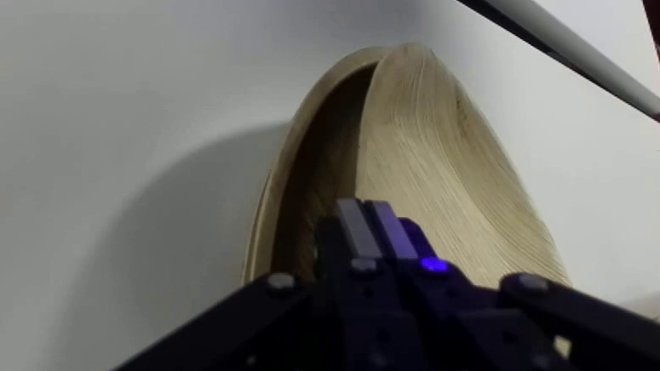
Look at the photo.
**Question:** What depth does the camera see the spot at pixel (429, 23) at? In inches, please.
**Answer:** 16.4 inches, roughly.

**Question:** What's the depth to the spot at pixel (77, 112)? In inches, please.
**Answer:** The camera is 8.4 inches from the spot at pixel (77, 112).

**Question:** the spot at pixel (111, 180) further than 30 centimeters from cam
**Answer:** No.

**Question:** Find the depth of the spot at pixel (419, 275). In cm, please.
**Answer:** Its depth is about 12.9 centimeters.

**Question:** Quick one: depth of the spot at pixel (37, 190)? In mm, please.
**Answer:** About 194 millimeters.

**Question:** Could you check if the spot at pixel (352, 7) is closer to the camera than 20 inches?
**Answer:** Yes.

